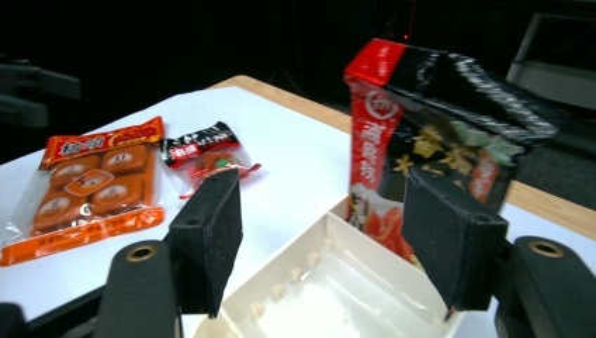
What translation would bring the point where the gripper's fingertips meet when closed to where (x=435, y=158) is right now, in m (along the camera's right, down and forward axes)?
(0.087, -0.014, 0.100)

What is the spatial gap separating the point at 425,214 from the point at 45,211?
0.462 m

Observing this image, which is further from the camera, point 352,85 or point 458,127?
point 352,85

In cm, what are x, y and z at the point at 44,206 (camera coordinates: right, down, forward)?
(-32.5, 4.8, 38.9)

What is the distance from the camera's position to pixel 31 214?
0.387 m

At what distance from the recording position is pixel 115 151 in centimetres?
47.7

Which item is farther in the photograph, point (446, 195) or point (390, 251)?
point (390, 251)

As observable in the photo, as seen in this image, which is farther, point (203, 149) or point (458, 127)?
point (203, 149)

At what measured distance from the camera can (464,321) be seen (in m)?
0.277

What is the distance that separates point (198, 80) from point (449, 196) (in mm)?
1376

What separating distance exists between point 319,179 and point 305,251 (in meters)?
0.142

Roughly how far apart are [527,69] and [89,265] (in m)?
1.710

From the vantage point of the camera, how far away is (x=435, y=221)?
8.1 centimetres

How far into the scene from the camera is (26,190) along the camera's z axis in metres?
0.434

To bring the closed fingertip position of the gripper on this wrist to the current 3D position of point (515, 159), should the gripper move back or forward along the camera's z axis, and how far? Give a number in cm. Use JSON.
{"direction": "forward", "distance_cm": 4.9}

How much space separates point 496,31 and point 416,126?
191.6 cm

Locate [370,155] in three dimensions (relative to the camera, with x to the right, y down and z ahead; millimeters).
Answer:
(63, -11, 263)

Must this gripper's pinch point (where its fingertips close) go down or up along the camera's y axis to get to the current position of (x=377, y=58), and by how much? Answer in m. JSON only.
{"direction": "up", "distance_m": 0.088}

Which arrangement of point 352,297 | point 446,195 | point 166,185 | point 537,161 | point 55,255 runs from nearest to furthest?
point 446,195, point 352,297, point 55,255, point 166,185, point 537,161

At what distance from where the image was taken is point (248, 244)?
35.0 cm

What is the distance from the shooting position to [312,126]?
53.1 cm

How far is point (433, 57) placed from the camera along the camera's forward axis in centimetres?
20.3

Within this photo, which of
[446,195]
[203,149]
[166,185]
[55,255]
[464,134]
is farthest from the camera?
[203,149]

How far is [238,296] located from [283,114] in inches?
14.88

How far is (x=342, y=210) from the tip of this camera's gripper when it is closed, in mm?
218

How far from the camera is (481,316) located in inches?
11.00

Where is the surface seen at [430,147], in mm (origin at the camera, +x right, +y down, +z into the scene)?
(93, -15, 213)
